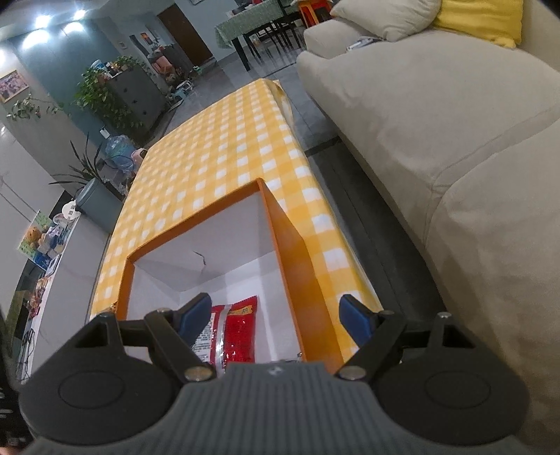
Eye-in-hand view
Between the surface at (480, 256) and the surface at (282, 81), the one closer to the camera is the surface at (480, 256).
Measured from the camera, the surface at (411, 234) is 0.506 meters away.
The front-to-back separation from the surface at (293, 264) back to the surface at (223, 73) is 3.124 meters.
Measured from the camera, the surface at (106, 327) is 0.071 meters away.
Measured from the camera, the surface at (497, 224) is 0.253 meters away.
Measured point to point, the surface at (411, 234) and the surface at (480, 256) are 0.231 meters apart.
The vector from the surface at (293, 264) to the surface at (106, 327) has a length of 0.174 meters.
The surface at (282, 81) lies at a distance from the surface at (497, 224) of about 2.212 meters.
